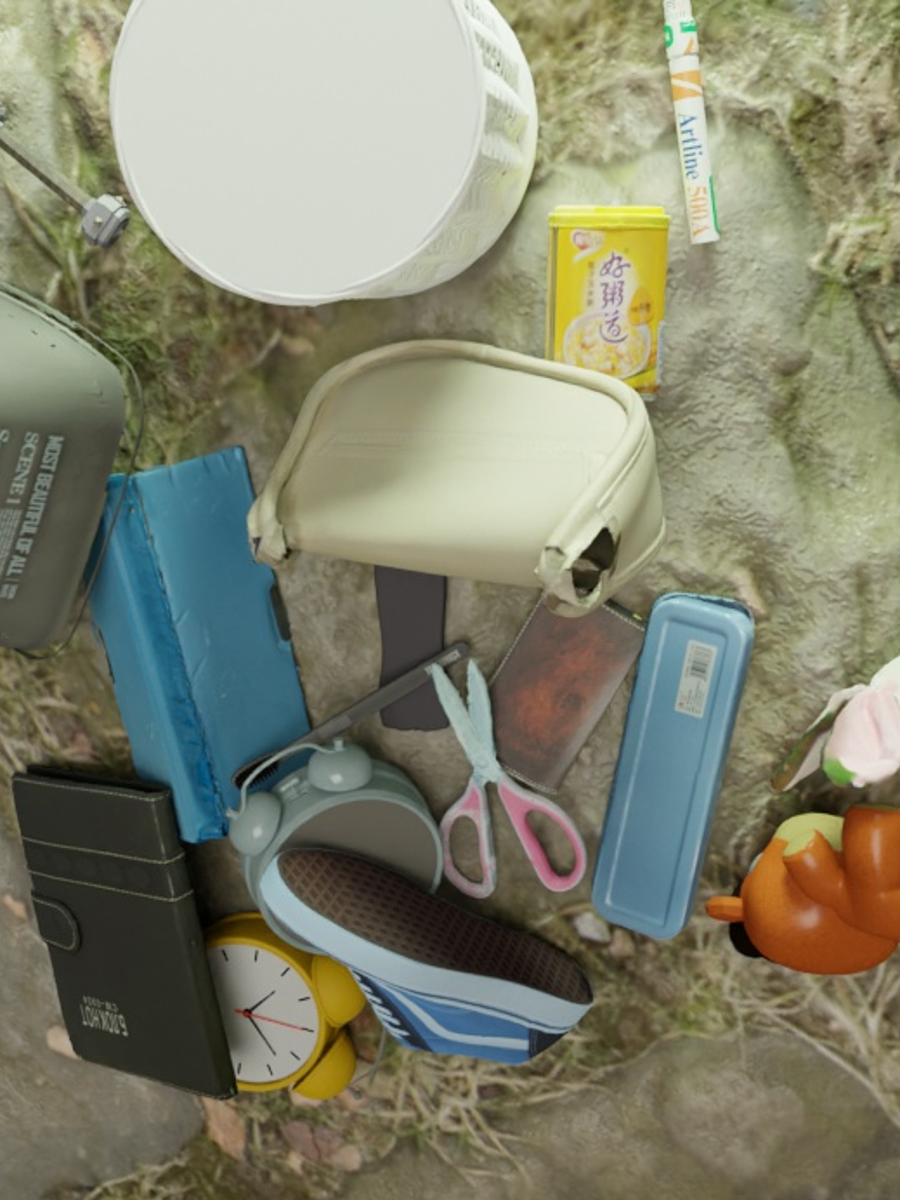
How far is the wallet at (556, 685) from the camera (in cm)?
97.3
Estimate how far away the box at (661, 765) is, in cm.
96.3
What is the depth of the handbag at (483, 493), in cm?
85.5
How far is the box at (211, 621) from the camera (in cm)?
100.0
